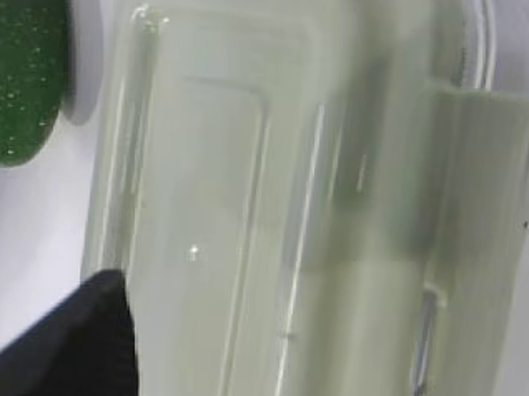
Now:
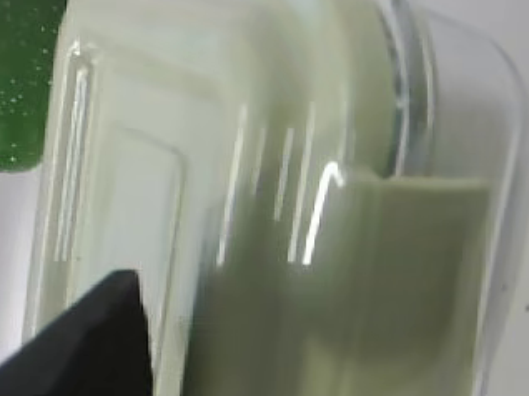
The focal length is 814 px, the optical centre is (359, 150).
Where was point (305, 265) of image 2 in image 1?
[395, 164]
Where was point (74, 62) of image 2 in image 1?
[138, 25]
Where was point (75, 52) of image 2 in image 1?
[140, 16]
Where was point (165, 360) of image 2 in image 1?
[259, 266]
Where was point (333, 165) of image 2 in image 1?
[420, 79]
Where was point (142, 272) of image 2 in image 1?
[226, 199]
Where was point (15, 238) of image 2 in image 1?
out of view
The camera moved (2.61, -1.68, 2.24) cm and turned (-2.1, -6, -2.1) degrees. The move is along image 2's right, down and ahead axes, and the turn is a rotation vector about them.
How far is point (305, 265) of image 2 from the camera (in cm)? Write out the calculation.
In image 1: (395, 164)
Lens distortion: small
Without the rotation = (395, 164) rotated by (2.1, 6, 2.1) degrees = (481, 137)
Shift in x = 481 - 305 = 176 px
Pixels from centre = 481 - 359 = 122 px
Depth = (focal length * move right - pixels from centre * move ahead) / shift = (814 * 2.61 - 122 * 2.24) / 176 = (2124.54 - 273.28) / 176 = 1851.26 / 176 = 10.5 cm
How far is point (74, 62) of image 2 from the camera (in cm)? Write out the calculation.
In image 1: (138, 25)
Lens distortion: small
Without the rotation = (138, 25) rotated by (2.1, 6, 2.1) degrees = (231, -9)
Shift in x = 231 - 74 = 157 px
Pixels from centre = 231 - 359 = -128 px
Depth = (focal length * move right - pixels from centre * move ahead) / shift = (814 * 2.61 - (-128) * 2.24) / 157 = (2124.54 - (-286.72)) / 157 = 2411.26 / 157 = 15.4 cm
